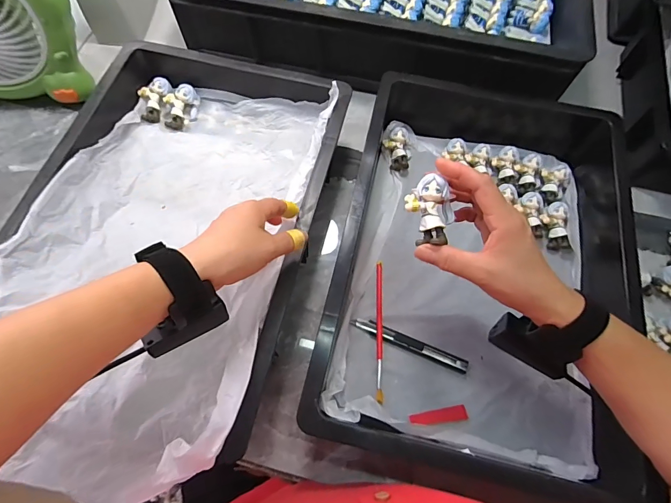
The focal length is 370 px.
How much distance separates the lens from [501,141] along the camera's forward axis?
54.3cm

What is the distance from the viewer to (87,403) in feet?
1.010

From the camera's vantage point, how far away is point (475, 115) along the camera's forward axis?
21.88 inches

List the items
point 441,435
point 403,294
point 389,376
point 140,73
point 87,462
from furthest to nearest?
point 140,73 > point 403,294 > point 389,376 > point 441,435 > point 87,462

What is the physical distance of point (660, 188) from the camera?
484 mm

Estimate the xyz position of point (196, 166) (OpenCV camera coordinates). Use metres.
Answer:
(-0.181, -0.110, 0.479)

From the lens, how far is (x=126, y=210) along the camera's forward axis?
441 millimetres

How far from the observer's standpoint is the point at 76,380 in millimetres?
232

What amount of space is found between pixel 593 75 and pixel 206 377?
708 mm

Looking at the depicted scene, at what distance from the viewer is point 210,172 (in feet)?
1.559

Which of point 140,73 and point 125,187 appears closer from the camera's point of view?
point 125,187

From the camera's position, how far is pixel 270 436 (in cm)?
39.6

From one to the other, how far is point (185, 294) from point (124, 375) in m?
0.138

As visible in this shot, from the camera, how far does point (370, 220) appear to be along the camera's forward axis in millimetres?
480

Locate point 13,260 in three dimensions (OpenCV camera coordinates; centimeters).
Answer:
(-31.2, 0.9, 35.5)

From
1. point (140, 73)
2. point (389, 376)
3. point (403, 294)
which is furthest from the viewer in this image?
point (140, 73)

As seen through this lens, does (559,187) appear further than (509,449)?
Yes

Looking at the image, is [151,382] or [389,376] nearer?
[151,382]

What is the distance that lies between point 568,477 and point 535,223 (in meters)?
0.279

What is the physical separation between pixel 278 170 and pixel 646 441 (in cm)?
44.1

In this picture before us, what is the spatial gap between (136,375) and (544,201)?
1.683 ft

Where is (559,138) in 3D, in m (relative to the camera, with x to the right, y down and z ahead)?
(0.313, -0.158, 0.520)

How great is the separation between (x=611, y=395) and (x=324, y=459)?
0.269m
